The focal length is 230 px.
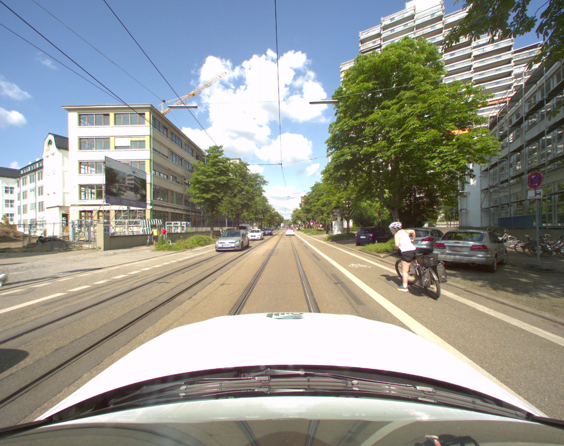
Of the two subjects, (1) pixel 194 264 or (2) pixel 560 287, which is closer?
(2) pixel 560 287

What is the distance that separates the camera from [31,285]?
22.2 feet

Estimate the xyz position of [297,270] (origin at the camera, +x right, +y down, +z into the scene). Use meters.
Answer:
(0.57, 1.65, 7.93)

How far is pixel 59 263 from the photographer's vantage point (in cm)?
1087

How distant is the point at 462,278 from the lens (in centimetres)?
663

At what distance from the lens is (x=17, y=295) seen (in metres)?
5.47

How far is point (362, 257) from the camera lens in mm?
11331

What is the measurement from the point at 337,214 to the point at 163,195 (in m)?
34.7

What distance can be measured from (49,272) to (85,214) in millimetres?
36319

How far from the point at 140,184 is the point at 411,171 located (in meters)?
23.5

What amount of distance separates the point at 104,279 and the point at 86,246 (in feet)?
43.7

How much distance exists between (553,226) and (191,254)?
22049 millimetres

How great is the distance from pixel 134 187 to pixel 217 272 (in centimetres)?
1708

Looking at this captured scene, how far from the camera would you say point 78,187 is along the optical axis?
3683 centimetres

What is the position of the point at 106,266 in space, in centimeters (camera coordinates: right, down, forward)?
(-791, 192, 1020)

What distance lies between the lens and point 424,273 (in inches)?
213

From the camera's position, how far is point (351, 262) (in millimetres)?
9828

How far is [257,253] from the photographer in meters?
13.5

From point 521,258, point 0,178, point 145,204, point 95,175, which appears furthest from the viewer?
point 0,178

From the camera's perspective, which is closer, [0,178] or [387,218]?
[387,218]

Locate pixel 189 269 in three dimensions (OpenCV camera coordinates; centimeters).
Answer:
(-352, 174, 863)

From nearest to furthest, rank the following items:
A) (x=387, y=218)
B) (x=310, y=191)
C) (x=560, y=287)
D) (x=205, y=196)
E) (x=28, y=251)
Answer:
(x=560, y=287), (x=28, y=251), (x=205, y=196), (x=387, y=218), (x=310, y=191)

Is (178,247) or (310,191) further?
(310,191)
